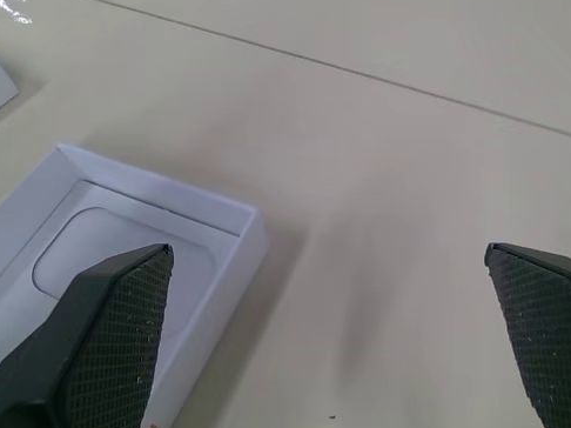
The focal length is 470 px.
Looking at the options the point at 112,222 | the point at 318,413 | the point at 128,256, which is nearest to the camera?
the point at 128,256

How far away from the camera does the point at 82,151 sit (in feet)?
0.678

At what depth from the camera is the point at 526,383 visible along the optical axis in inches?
3.27

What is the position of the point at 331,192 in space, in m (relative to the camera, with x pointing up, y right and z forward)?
(0.010, 0.021, 0.209)

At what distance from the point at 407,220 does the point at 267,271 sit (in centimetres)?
6.3

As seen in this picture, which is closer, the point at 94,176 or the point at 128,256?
the point at 128,256

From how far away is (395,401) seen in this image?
0.153 m

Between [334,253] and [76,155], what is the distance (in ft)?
0.409

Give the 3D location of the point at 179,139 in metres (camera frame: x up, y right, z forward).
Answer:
(0.039, -0.055, 0.242)

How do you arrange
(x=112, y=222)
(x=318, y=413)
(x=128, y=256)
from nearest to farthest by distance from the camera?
1. (x=128, y=256)
2. (x=318, y=413)
3. (x=112, y=222)

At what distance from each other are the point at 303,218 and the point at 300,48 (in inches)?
4.78

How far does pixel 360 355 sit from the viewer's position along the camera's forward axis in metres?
0.164

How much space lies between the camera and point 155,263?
9.1 centimetres

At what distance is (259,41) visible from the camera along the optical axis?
0.283 m

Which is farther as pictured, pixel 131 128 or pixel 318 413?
pixel 131 128

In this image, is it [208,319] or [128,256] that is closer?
[128,256]

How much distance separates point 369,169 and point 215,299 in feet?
0.319

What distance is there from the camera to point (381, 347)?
0.165 metres

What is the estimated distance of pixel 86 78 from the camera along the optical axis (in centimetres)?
28.5

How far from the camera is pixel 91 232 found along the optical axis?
0.210m

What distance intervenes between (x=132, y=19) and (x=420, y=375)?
287 mm

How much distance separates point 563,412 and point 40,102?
29.8 centimetres

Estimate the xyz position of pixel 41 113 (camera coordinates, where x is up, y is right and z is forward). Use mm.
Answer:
(59, -143, 272)
